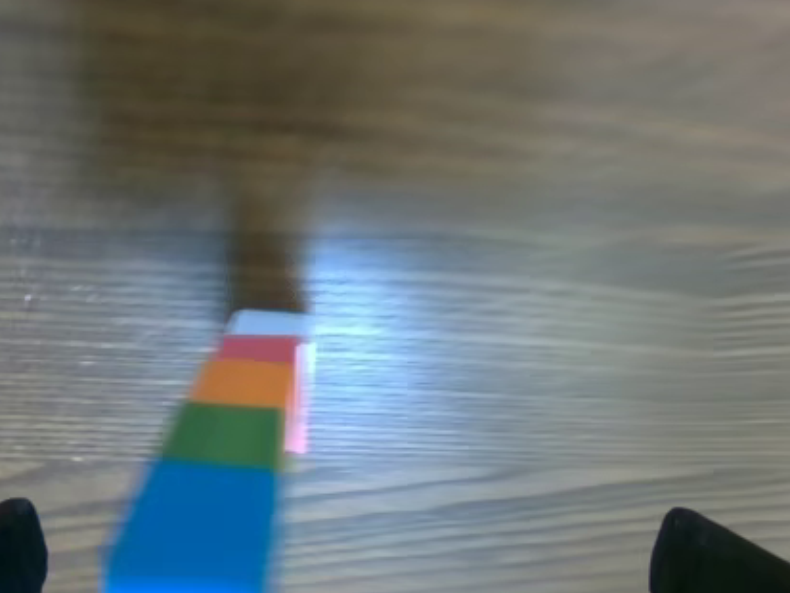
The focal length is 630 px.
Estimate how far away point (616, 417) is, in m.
0.24
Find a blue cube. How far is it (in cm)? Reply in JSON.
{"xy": [190, 557], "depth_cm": 10.3}
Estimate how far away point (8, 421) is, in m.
0.23
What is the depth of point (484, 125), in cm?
19.5
